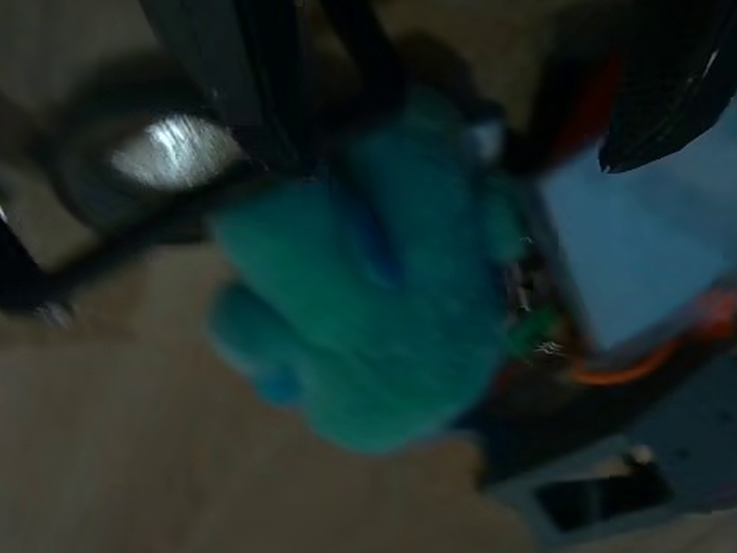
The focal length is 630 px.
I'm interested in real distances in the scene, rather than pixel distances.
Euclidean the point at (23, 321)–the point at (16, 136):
65 mm
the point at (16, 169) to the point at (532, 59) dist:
125 mm
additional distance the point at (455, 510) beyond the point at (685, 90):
223 mm
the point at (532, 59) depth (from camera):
145 mm
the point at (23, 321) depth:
189 mm
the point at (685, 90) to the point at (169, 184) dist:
115 mm
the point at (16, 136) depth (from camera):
146 mm
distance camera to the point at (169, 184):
152 mm
